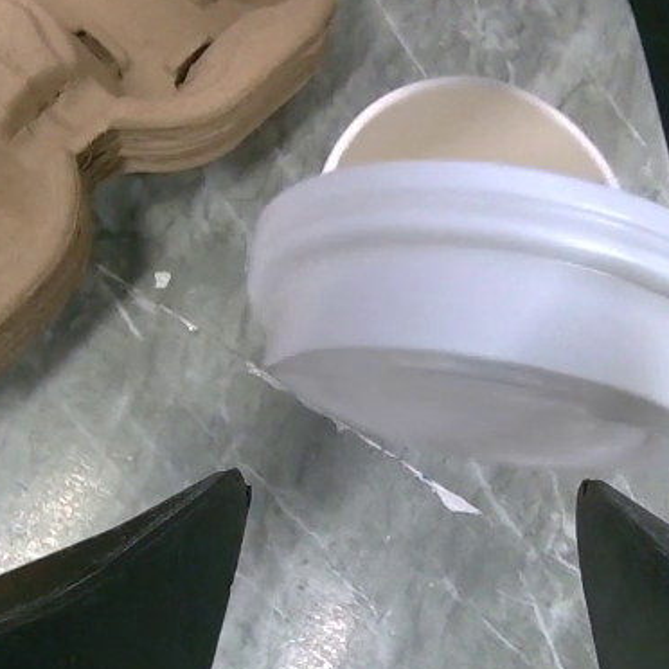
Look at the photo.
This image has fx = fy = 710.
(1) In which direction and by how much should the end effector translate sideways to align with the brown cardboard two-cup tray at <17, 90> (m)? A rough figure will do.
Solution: left 0.10
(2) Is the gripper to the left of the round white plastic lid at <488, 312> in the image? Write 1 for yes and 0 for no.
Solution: 1
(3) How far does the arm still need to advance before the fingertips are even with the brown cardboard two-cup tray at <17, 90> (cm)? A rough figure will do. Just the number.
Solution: 10
